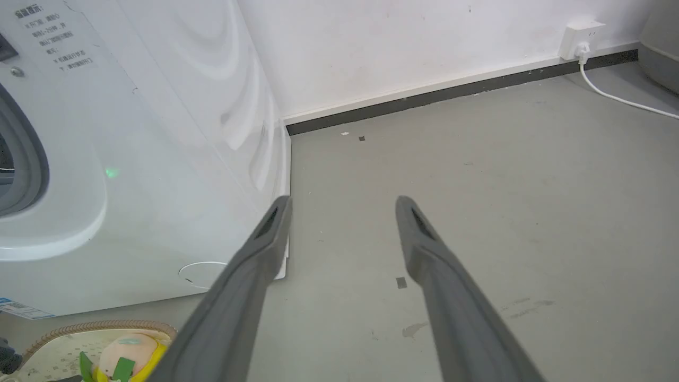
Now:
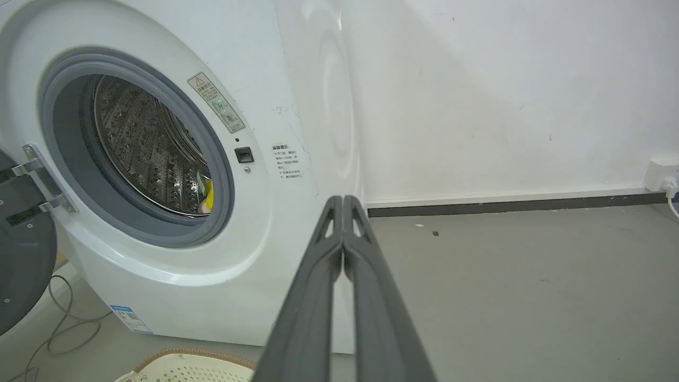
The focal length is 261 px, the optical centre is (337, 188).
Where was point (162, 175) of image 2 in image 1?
out of view
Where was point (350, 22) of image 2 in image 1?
out of view
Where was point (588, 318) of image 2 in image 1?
[508, 192]
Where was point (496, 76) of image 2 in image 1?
out of view
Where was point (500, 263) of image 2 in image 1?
[426, 156]
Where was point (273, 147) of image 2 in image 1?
[18, 14]
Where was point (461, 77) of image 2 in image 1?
out of view
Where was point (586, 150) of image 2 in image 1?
[506, 20]
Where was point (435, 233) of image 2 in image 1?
[361, 138]
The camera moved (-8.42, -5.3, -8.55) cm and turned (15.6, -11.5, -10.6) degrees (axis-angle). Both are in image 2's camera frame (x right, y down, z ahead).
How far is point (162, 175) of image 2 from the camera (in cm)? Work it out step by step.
In image 1: out of view, so can't triangulate
Depth by eye: about 60.6 cm
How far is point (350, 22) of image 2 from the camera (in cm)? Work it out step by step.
In image 1: out of view, so can't triangulate
Depth by eye: about 67.8 cm
